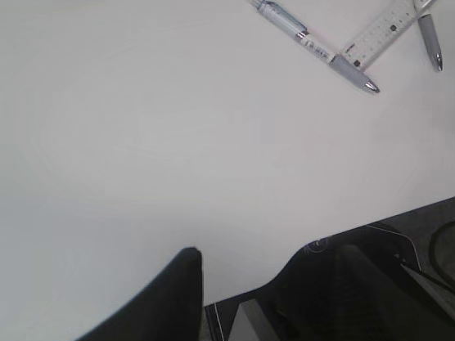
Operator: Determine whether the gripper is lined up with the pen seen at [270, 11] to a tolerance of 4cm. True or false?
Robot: false
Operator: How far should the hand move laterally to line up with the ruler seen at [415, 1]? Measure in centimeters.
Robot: right: 14.5cm
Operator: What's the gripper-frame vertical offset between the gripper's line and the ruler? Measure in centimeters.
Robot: up: 8.5cm
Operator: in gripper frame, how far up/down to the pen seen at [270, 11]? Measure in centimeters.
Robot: up: 7.6cm
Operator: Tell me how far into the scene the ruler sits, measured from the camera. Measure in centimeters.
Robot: approx. 39.7cm
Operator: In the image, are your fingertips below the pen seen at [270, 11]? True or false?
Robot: true
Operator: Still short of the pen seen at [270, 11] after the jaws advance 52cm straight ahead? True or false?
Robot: false
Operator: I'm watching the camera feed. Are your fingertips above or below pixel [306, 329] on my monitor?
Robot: above
